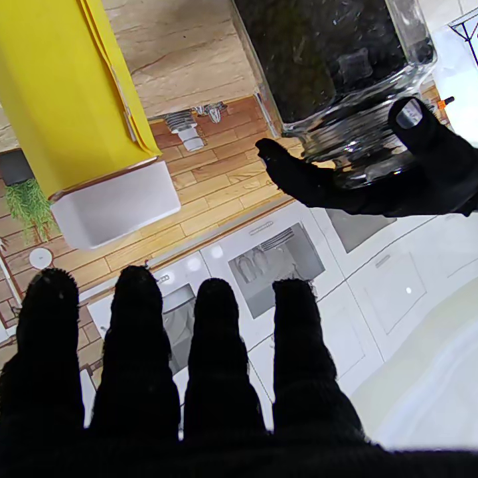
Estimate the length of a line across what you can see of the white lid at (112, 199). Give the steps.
Actual span ≈ 3.2 cm
Edges: (105, 177), (125, 235)
Apparent span = sqrt((125 - 105)^2 + (235 - 177)^2) = 61 px
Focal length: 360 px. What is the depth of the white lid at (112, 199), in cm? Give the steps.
Depth = focal length * actual span / apparent span = 360 * 3.2 / 61 = 18.9 cm
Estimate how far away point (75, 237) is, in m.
0.201
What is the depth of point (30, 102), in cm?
17.4
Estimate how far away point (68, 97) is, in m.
0.177
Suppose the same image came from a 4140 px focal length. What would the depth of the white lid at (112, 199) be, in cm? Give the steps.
Depth = focal length * actual span / apparent span = 4140 * 3.2 / 61 = 217.2 cm
